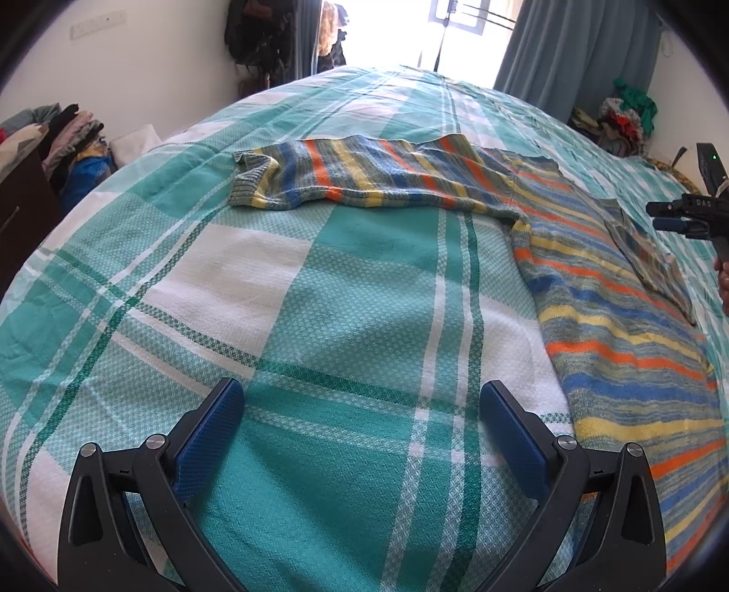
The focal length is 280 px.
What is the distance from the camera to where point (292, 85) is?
376 millimetres

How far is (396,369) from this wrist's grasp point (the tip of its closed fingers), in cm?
3.4

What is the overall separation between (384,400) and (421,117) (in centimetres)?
38.1

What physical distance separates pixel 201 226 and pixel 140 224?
45 millimetres

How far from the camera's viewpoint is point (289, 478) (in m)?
0.073

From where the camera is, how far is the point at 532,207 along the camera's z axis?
20.8cm

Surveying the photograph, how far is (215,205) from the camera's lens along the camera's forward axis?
0.512 ft

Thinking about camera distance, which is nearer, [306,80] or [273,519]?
[273,519]

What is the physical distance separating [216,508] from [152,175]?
0.224 metres

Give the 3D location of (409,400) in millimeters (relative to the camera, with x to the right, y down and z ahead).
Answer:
(17, 35, 93)

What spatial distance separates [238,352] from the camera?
98 mm

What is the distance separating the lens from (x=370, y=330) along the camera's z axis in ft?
0.365

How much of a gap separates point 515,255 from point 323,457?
160 millimetres

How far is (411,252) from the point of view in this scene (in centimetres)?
14.7

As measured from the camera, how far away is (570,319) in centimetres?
12.1

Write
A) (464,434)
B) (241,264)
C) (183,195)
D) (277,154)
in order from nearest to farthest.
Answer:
(464,434)
(241,264)
(183,195)
(277,154)

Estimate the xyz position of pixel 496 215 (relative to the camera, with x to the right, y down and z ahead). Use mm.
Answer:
(100, -64, 183)

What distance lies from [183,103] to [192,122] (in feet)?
0.559

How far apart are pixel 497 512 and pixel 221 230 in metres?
0.183

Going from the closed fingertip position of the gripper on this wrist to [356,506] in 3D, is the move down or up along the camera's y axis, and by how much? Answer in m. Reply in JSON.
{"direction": "down", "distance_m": 0.026}

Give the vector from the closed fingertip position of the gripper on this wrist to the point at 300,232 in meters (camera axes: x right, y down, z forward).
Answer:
(-0.032, -0.072, 0.016)

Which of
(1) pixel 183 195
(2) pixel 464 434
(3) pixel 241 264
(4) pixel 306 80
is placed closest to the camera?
(2) pixel 464 434

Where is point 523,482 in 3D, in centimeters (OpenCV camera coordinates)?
(4.9, 5.4, 6.0)

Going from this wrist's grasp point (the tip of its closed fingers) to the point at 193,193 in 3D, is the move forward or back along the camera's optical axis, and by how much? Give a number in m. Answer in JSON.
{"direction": "forward", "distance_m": 0.030}

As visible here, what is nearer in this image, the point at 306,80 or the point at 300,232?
the point at 300,232

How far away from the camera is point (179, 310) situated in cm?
10.4

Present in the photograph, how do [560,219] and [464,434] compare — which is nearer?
[464,434]
